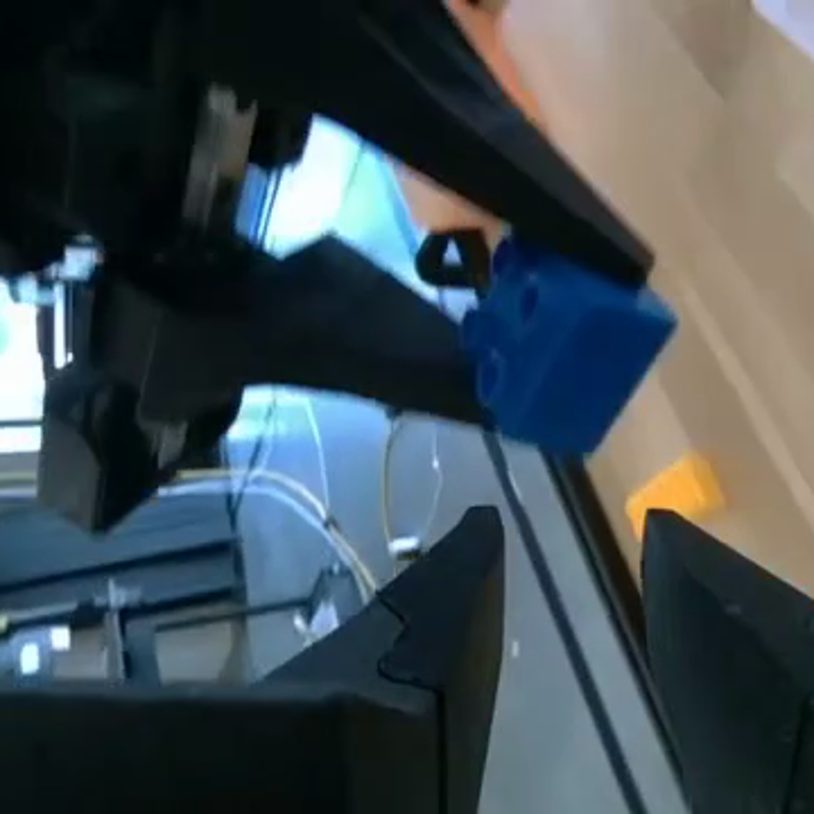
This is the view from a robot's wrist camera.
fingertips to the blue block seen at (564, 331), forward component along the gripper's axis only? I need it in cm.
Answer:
2.5cm.
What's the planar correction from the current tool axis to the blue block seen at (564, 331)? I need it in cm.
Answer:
0.1cm left, 2.6cm up.
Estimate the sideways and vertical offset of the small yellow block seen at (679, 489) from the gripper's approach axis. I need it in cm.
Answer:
9.4cm right, 14.1cm down.
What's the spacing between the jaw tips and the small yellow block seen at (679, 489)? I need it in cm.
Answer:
35.5cm.
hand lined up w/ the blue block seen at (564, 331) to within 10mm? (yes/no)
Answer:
No.
